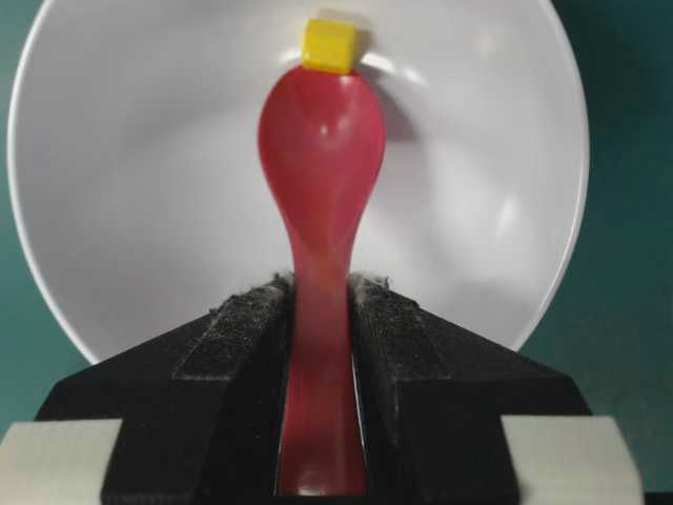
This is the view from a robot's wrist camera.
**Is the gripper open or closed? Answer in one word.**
Closed

**For this image, determine the depth of the large round plain white bowl near (126, 210). Measure in millimetres. Tell me briefly.**
About 218 millimeters.

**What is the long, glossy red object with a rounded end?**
A red spoon

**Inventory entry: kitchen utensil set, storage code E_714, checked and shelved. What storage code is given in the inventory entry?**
The storage code is E_714.

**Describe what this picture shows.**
A gripper with black fingers holds a red spoon over a white bowl, with a small yellow block at the spoon's tip, on a dark green surface.

